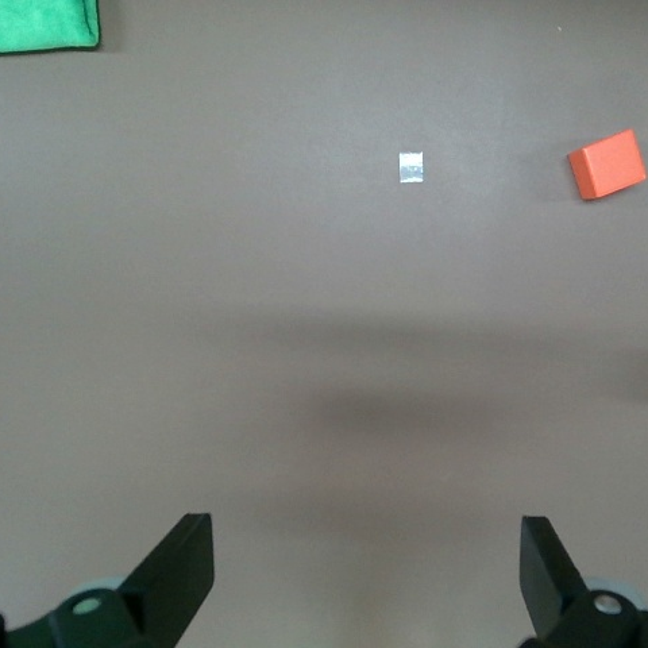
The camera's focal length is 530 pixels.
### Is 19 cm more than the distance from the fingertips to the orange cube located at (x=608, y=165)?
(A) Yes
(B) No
B

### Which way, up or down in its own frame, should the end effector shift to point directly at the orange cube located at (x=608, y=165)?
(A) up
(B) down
A

